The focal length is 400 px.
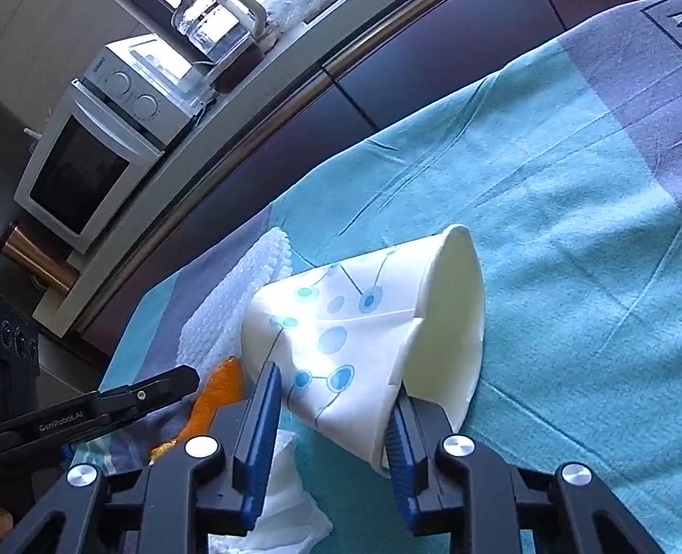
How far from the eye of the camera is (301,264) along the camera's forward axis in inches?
9.92

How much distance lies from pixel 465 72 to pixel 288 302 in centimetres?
47.7

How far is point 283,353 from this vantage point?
12.6 cm

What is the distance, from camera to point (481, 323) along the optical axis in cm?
13.3

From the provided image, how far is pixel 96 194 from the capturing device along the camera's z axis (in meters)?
0.726

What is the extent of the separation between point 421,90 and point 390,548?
517 millimetres

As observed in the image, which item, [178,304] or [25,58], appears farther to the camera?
[25,58]

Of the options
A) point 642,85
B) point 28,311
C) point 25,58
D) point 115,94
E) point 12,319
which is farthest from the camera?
point 25,58

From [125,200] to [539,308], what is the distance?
83.3 cm

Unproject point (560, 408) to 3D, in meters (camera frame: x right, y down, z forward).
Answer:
(0.065, 0.039, 0.101)

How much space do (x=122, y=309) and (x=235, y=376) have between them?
0.594 meters

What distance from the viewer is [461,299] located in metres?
0.127

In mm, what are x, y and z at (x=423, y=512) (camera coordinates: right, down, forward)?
(16, 44, 64)

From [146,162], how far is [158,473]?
73.1 cm

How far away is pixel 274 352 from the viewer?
130 millimetres

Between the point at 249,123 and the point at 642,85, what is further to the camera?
the point at 249,123

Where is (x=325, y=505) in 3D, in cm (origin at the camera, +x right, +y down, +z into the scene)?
(-0.5, 8.7, 13.3)

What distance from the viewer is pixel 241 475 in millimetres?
73

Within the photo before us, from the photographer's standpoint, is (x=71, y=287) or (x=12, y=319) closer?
(x=12, y=319)

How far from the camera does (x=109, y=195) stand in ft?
2.349

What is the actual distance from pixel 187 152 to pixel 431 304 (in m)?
0.492

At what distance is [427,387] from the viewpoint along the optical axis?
113 mm

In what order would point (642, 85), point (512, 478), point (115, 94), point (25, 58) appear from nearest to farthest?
point (512, 478) → point (642, 85) → point (115, 94) → point (25, 58)
